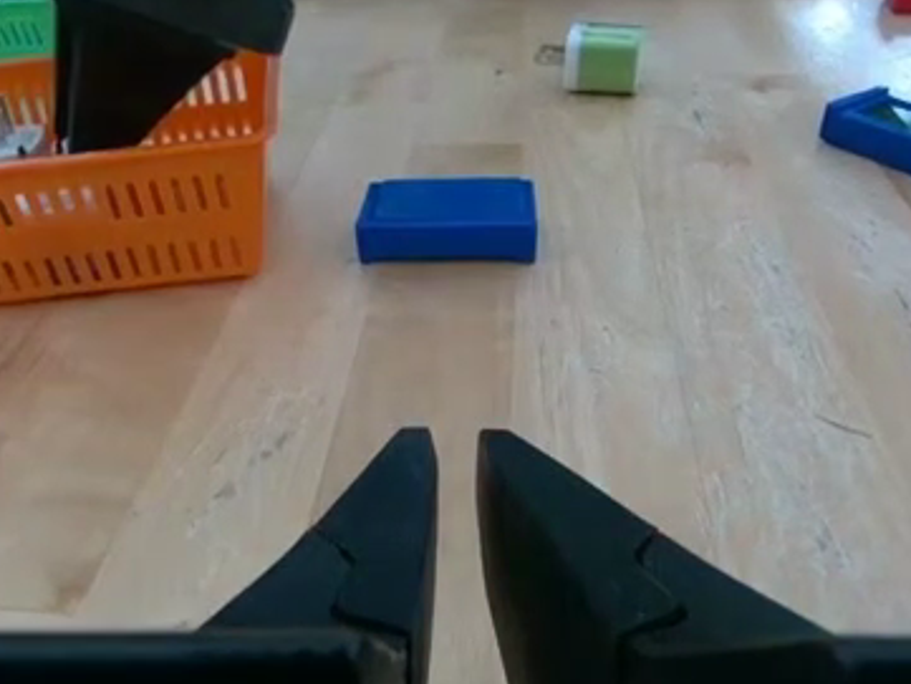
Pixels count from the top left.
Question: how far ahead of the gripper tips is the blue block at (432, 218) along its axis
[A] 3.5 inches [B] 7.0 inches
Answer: B

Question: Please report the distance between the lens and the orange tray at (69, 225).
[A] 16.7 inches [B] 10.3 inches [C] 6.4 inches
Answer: B

